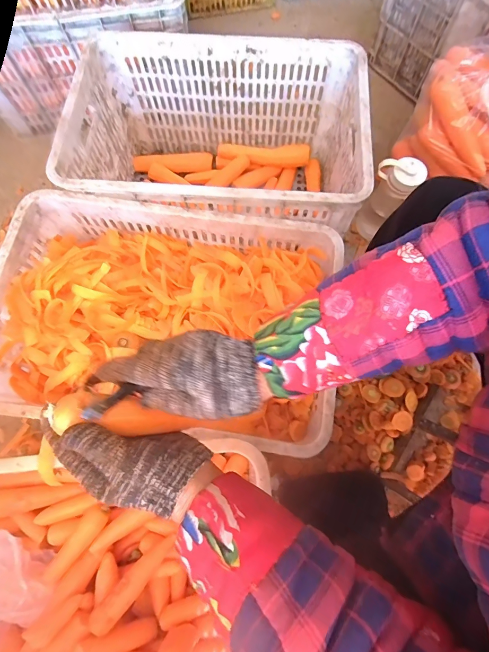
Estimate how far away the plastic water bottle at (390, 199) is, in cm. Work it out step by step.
Edge pixels: (418, 159), (355, 229)
Actual size ≈ 20.8 cm
Size in the image = √((418 - 355)² + (229 - 159)²) = 94 px
Focal length ≈ 340 px
Distance from the camera = focal length × actual size / size in the image = 340 × 20.8 / 94 = 75.2 cm
